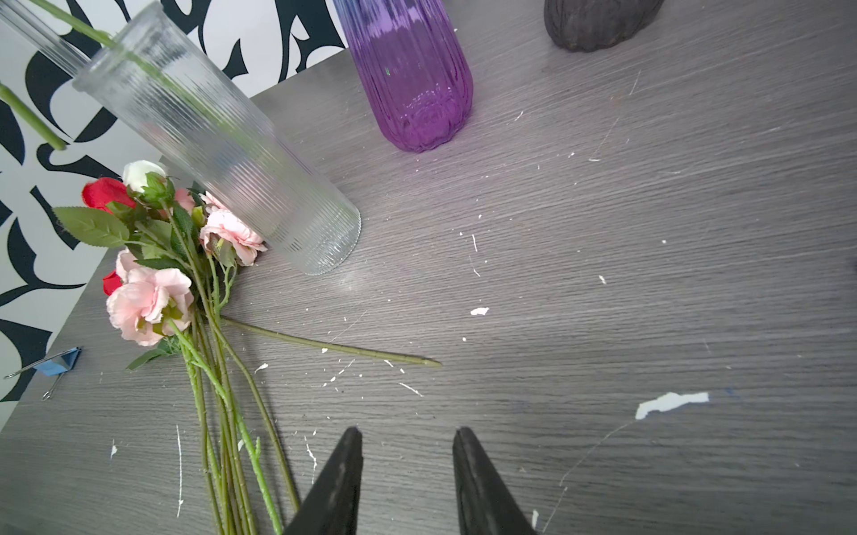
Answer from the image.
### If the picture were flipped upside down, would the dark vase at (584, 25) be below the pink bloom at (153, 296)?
Yes.

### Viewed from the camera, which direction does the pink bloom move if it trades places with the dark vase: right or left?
Right.

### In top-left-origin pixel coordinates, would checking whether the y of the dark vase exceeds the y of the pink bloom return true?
No.

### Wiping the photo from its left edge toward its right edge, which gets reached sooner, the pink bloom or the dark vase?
The pink bloom.

